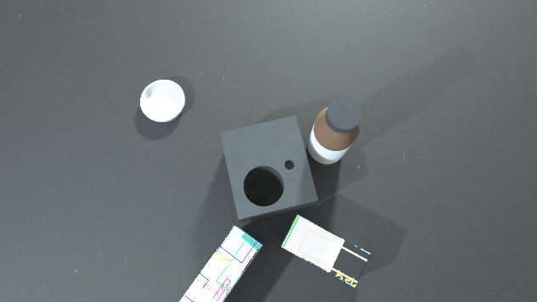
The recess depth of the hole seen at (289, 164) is 1.2 centimetres.
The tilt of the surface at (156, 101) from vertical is 90 deg.
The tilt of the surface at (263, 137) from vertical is 90 deg.
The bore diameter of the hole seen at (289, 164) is 1.0 centimetres.
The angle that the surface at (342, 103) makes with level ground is 0 deg.
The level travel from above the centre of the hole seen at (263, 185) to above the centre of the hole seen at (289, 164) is 3.3 centimetres.
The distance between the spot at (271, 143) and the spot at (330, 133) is 7.2 centimetres.
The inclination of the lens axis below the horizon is 77 deg.
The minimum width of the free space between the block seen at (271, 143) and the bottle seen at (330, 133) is 1.0 centimetres.
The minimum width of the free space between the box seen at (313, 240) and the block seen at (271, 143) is 0.8 centimetres.
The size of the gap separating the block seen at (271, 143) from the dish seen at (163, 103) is 6.6 centimetres.
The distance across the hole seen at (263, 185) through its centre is 4.0 centimetres.
